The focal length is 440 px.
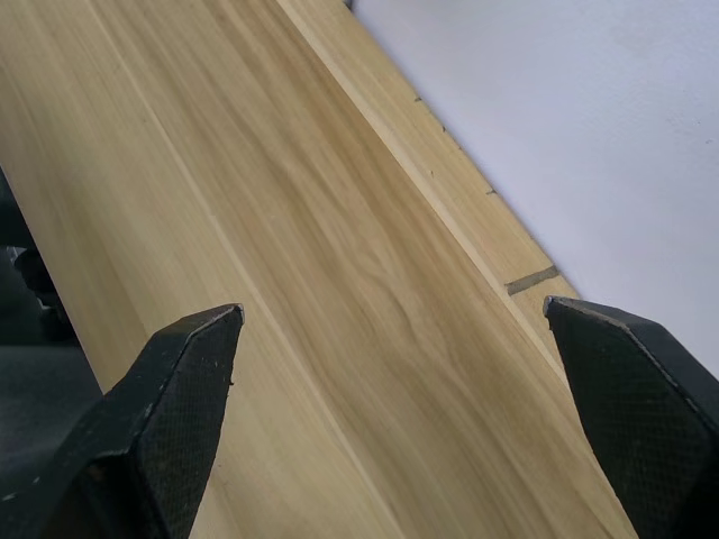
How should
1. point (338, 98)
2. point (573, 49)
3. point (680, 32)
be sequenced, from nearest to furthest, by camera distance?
point (680, 32)
point (573, 49)
point (338, 98)

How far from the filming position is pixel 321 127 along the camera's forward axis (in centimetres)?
32.3

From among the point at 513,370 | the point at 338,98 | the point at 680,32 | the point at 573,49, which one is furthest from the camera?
the point at 338,98

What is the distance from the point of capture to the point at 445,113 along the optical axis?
0.336m

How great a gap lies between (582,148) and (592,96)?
0.030m

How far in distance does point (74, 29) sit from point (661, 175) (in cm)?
39.9

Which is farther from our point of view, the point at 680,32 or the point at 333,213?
the point at 333,213

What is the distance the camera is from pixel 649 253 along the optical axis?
243 mm

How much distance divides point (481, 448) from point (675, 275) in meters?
0.144

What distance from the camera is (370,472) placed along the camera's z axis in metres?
0.243

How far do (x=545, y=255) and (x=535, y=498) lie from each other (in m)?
0.154

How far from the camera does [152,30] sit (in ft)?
1.089

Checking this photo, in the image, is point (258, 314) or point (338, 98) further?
point (338, 98)

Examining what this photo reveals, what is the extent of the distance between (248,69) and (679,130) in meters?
0.282

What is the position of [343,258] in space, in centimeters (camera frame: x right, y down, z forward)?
(-1.2, -0.8, 28.7)

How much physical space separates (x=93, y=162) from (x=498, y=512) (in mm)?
327

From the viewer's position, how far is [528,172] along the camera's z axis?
292mm

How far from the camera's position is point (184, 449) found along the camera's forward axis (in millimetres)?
69

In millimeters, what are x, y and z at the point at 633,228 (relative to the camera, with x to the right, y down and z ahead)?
(153, -24, 245)

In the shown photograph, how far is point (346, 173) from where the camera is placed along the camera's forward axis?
311 mm

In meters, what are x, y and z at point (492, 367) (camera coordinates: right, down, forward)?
(0.082, 0.060, 0.273)

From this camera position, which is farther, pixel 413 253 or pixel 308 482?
pixel 413 253

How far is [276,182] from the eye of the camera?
30.0cm
